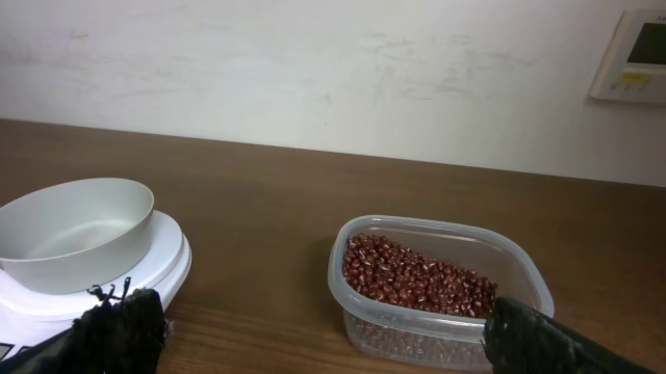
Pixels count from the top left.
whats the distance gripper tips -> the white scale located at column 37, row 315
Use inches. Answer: 11
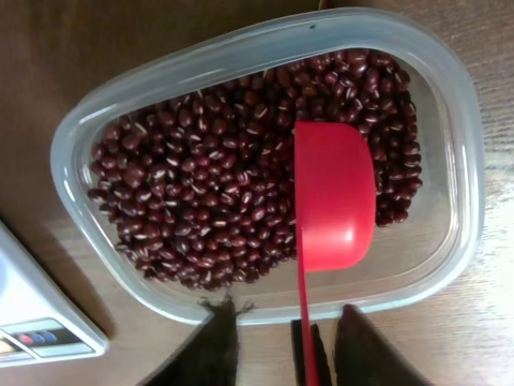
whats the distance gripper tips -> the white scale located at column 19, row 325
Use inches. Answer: 12
